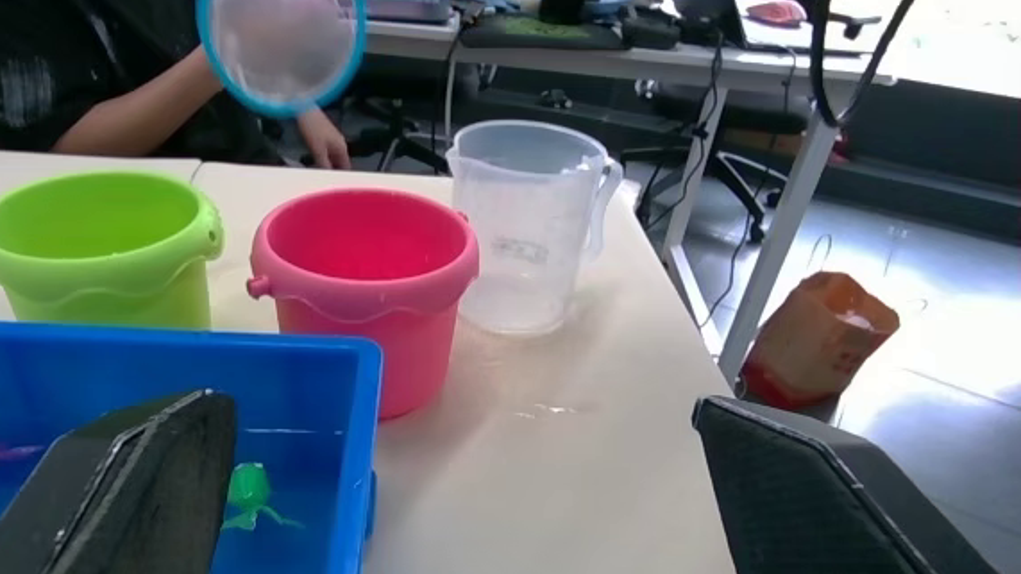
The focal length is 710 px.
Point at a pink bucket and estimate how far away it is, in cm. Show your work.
Pixel: (371, 287)
Edge pixels: (251, 259), (454, 324)
Span in the image = √((454 - 251)² + (324 - 259)²) = 213 px
Actual span ≈ 9.9 cm
Depth = focal length · actual span / span in the image = 710 · 9.9 / 213 = 33.0 cm
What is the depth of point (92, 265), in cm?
30.3
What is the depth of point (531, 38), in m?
1.027
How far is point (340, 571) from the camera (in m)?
0.210
